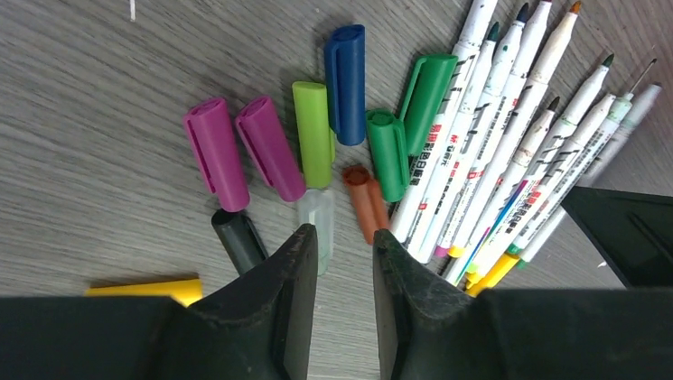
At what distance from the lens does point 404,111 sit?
15.3 centimetres

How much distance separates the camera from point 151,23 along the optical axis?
0.366ft

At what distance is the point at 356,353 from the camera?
249 millimetres

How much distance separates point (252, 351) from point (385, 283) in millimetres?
45

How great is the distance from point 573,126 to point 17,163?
0.746ft

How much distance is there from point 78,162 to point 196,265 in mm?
61

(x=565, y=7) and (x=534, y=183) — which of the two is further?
(x=534, y=183)

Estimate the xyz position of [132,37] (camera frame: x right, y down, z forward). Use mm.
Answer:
(-58, -43, 112)

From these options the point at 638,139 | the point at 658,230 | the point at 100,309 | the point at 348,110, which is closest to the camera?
the point at 100,309

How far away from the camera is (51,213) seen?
0.432 ft

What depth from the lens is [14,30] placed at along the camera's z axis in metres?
0.10

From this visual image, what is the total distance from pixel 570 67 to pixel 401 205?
0.10 m

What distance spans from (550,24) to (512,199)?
89 mm

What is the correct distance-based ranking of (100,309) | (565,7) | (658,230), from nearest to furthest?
(100,309) → (565,7) → (658,230)

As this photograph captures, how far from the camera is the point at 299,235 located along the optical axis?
0.13 meters

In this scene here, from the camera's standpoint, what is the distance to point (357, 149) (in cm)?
16.2

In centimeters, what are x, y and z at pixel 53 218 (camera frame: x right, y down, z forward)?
(-9.5, 1.0, 13.3)

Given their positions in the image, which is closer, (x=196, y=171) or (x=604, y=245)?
(x=196, y=171)

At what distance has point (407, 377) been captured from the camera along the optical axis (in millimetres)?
63

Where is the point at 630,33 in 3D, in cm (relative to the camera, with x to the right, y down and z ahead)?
(14.2, -7.6, 18.2)

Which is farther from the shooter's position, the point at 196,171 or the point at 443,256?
the point at 443,256

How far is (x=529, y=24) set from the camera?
15.3 centimetres

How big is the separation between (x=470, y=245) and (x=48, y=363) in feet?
0.68
